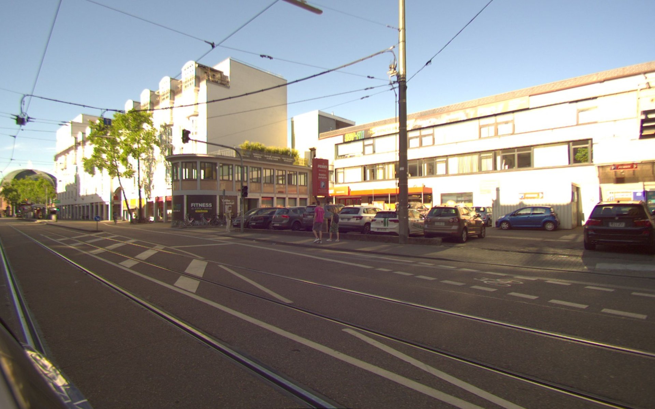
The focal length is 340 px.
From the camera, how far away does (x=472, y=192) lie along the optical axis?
31.1 metres

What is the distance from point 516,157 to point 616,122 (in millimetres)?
6684

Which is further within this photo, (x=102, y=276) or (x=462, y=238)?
(x=462, y=238)

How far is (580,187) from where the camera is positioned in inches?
935

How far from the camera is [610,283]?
722cm

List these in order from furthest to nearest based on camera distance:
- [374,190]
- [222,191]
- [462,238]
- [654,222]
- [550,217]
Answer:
[374,190], [222,191], [550,217], [462,238], [654,222]

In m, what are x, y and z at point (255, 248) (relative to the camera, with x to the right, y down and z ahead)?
(-3.11, 2.05, 15.70)

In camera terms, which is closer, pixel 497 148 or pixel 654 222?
pixel 654 222

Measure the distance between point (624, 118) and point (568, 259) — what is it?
20722mm

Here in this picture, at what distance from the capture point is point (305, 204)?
41.7 meters

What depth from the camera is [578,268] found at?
9.29 metres

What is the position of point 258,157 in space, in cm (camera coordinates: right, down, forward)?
(-698, -479, 3687)

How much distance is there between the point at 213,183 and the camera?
3237 cm

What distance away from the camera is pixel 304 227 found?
19858mm

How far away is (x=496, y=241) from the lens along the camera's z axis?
15.9m

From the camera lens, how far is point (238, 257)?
12.3 m

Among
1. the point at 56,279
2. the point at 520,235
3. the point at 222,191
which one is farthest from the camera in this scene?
the point at 222,191

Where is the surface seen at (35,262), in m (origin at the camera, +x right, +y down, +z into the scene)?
(-9.55, 1.91, 11.34)

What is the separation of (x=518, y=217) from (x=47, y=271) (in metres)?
22.7

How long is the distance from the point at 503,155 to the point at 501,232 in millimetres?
13385

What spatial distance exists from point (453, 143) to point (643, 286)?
2734cm

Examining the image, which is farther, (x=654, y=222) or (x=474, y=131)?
(x=474, y=131)

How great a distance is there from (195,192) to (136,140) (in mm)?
16857
